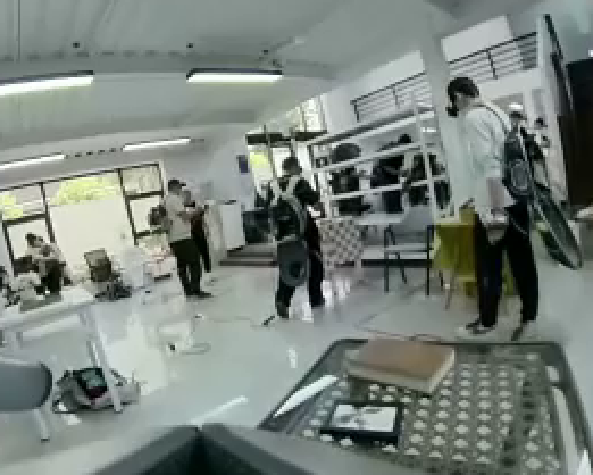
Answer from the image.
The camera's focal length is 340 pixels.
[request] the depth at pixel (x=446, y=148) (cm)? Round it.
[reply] 398 centimeters
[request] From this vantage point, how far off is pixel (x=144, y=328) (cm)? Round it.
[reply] 340 centimeters
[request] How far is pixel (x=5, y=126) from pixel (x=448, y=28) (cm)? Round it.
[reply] 531 centimeters
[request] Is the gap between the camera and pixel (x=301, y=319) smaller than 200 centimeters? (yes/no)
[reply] no
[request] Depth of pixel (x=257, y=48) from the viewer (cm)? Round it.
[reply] 361 centimeters
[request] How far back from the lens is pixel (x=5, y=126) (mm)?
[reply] 3047 millimeters
